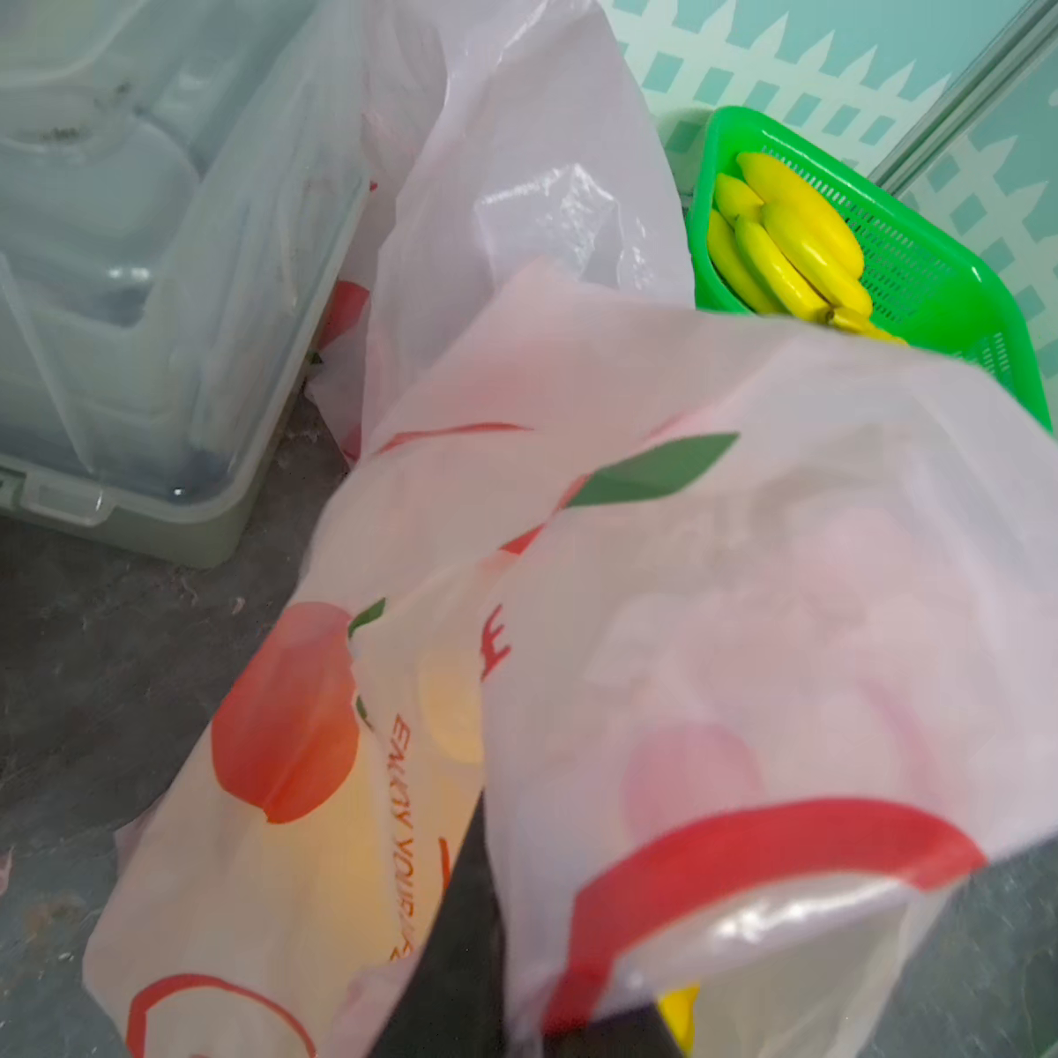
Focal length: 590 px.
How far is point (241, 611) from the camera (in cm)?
32.2
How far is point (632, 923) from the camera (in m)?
0.06
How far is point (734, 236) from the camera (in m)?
0.55
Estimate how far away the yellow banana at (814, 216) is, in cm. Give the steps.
Physical size ≈ 14.6 cm
Edge pixels: (743, 153), (864, 261)
Apparent size = sqrt((864 - 743)^2 + (261 - 153)^2) = 162 px
Depth = focal length * physical size / apparent size = 590 * 14.6 / 162 = 53.2 cm
